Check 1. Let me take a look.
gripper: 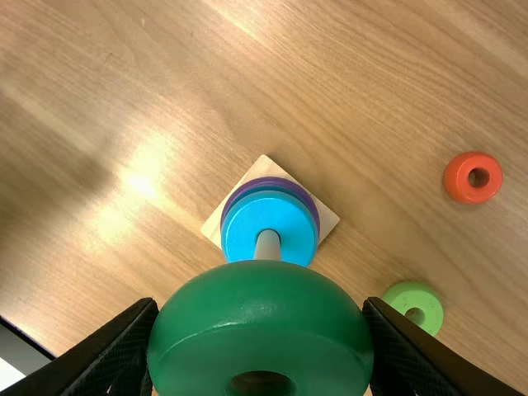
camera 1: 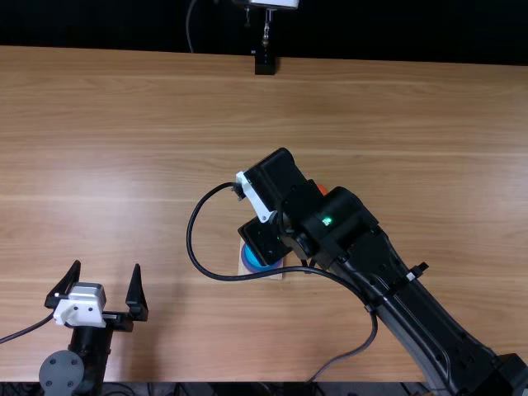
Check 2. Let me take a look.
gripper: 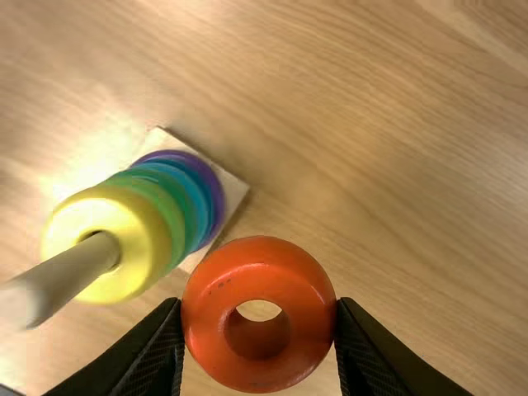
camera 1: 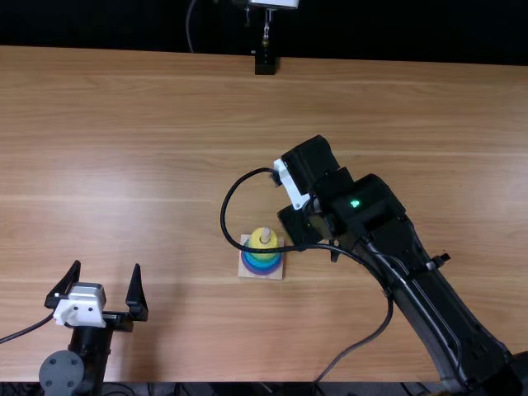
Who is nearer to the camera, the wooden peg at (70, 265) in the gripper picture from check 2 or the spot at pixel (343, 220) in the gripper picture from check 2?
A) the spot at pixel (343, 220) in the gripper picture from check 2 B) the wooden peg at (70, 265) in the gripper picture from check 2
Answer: B
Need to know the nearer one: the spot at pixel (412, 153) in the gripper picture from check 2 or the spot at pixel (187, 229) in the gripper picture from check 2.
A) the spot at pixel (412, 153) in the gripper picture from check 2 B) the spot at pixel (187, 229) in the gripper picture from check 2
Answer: B
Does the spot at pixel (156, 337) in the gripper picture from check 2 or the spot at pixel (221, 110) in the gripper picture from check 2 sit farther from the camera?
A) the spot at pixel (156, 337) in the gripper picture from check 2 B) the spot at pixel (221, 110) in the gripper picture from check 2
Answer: B
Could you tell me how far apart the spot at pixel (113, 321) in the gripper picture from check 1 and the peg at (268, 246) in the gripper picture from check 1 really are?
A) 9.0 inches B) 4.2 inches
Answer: B
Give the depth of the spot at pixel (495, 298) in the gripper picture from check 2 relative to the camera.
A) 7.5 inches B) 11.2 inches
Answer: B
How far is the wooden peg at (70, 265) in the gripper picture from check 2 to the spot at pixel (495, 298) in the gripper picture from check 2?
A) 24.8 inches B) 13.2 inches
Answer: B
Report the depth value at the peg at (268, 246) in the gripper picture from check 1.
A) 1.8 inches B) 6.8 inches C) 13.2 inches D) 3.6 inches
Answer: B
